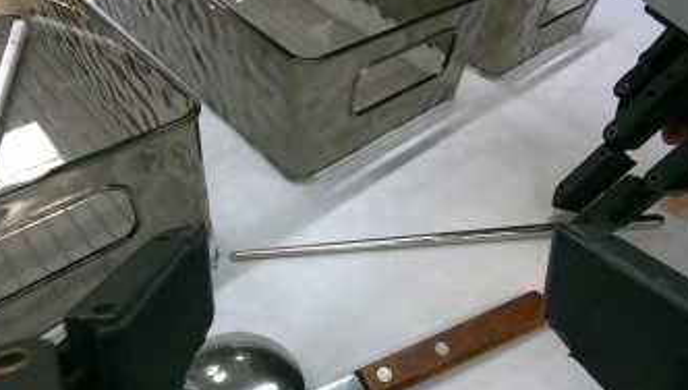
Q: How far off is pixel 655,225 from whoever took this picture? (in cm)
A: 25.7cm.
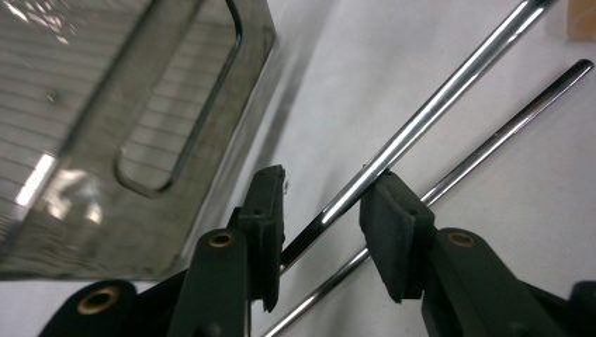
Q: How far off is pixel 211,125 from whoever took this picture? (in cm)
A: 13.6cm.
